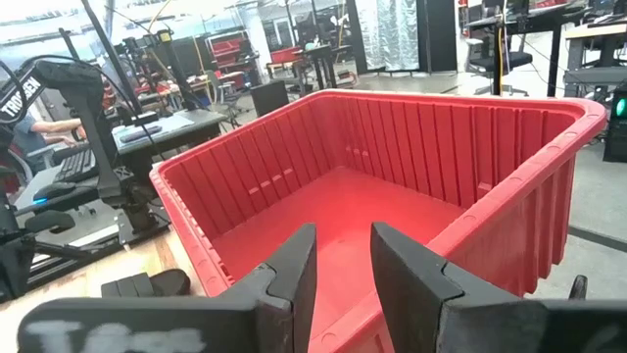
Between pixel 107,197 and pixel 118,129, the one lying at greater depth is pixel 118,129.
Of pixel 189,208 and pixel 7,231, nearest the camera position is pixel 7,231.
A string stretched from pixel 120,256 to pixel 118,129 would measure 93.4 cm.
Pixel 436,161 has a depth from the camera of 56.2 cm.
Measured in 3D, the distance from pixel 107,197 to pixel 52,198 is 49.3 cm.
